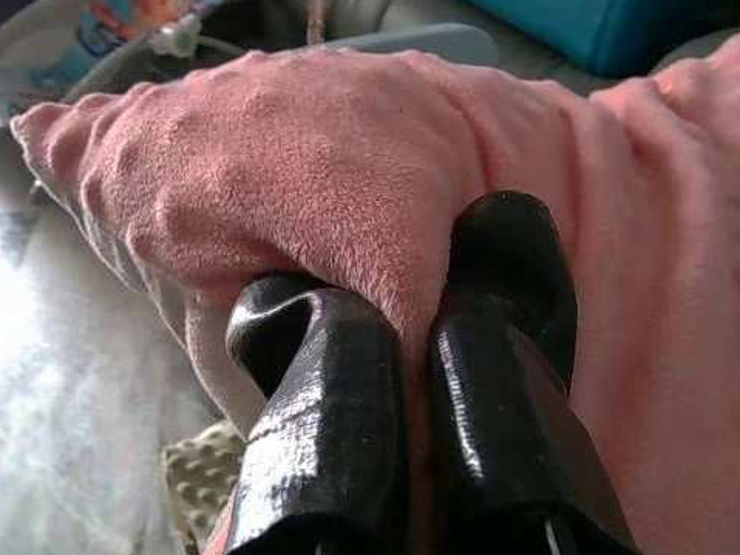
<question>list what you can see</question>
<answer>pink fuzzy cloth, black gripper fingers, bumpy beige fabric, teal object, greyish surface</answer>
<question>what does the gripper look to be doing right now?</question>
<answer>gripping or handling soft cloth</answer>
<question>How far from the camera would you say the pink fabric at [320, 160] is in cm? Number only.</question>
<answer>9.9</answer>
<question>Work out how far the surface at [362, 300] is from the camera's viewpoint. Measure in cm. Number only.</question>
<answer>8.3</answer>
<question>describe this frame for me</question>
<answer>Two shiny black gripper fingers press into a fuzzy pink cloth that's bunched up over a greyish surface, with a teal object behind it.</answer>
